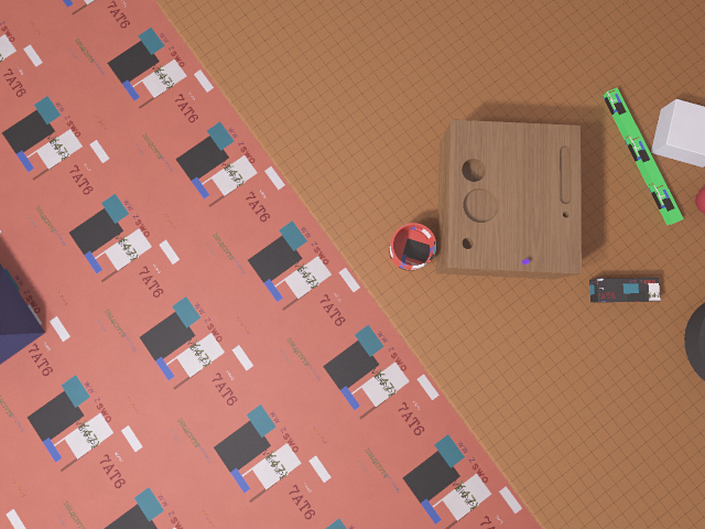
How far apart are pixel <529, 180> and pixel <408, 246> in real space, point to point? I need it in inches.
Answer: 6
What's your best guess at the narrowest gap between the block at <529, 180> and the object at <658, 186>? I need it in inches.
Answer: 3
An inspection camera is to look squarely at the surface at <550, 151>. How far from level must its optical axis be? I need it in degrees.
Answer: 90
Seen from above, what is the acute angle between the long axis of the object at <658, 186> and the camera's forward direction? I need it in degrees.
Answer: 23
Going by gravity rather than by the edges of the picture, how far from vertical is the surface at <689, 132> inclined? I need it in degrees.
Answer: 90
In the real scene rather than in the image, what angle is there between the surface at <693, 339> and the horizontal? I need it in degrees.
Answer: 89
